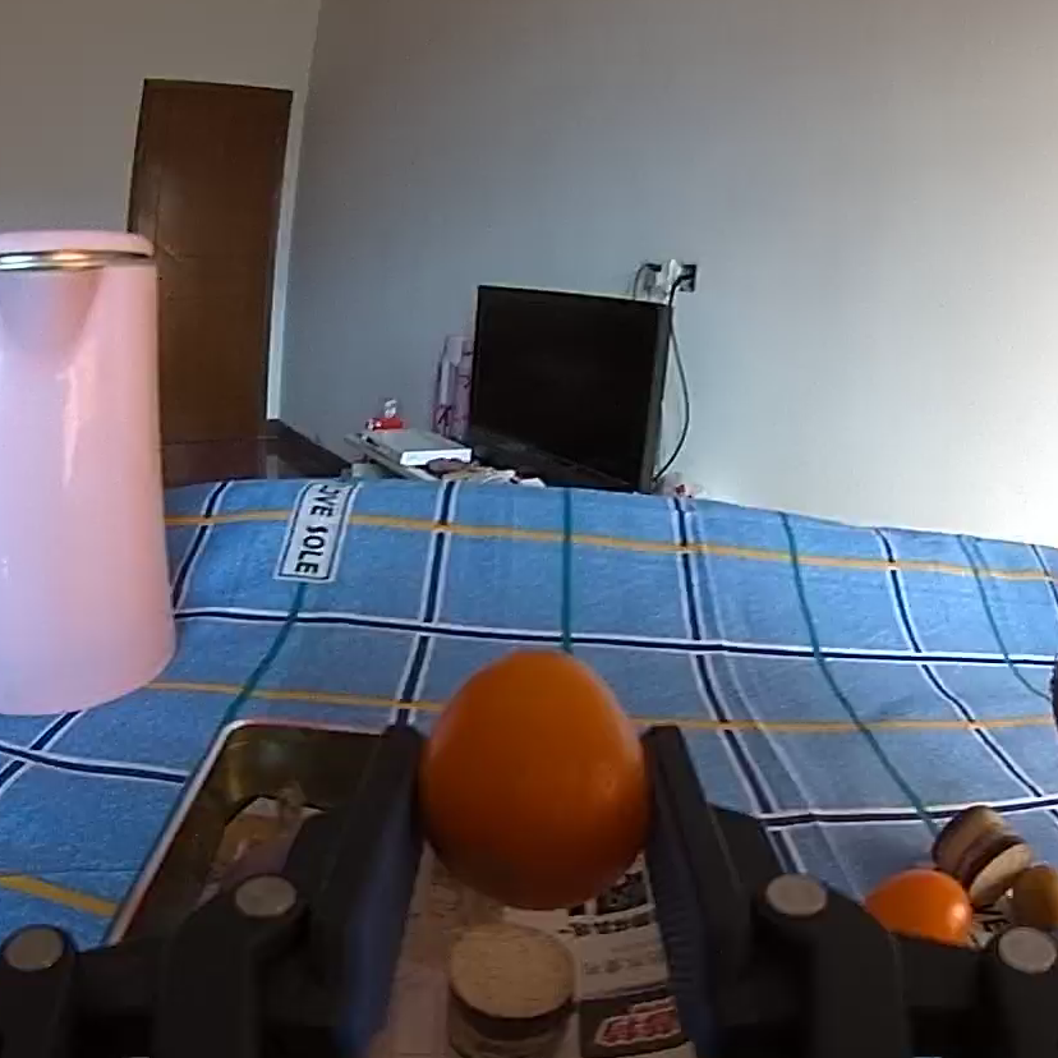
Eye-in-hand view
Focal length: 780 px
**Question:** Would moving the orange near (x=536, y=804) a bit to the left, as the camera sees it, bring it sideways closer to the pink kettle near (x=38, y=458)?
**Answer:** yes

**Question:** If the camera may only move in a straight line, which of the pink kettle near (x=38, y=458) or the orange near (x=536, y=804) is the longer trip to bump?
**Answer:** the pink kettle

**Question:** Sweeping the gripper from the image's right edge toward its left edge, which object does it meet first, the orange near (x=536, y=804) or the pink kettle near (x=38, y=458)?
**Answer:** the orange

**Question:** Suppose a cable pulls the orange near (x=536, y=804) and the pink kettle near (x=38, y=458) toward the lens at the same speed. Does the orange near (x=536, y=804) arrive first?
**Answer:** yes

